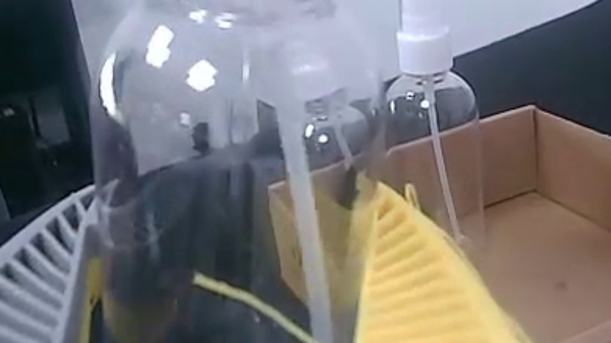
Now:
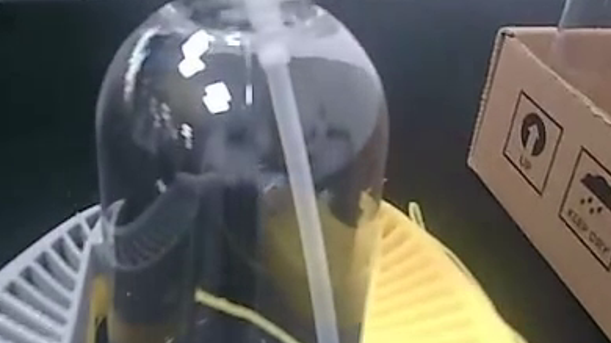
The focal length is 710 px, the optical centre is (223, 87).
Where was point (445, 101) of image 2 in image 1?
hidden
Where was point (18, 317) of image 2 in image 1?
on the gripper
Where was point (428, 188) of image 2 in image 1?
hidden
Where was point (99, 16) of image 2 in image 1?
hidden
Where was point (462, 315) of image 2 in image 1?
on the gripper
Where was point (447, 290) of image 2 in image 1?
on the gripper
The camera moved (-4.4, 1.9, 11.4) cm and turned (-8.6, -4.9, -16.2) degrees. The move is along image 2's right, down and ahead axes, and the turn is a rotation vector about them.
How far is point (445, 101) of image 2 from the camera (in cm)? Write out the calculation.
Match in image 1: hidden, so can't triangulate
Depth by eye ~ 32.0 cm
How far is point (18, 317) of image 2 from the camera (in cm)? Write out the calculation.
Match in image 1: it moves with the camera, so can't triangulate
Depth by eye ~ 9.3 cm
